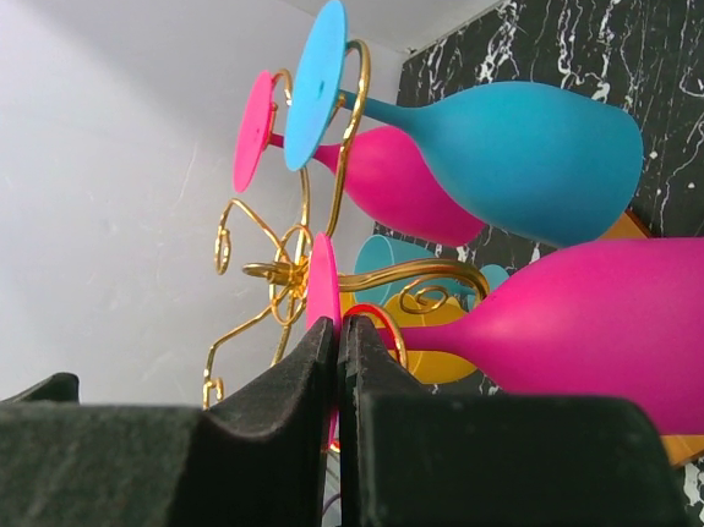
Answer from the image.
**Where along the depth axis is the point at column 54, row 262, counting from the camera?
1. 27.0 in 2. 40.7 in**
1

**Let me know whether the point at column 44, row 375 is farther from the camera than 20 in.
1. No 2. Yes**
2

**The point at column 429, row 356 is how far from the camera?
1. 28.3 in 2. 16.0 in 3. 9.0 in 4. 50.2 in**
2

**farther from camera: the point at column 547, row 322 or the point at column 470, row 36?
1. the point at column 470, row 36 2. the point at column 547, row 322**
1

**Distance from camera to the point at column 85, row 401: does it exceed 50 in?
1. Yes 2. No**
2

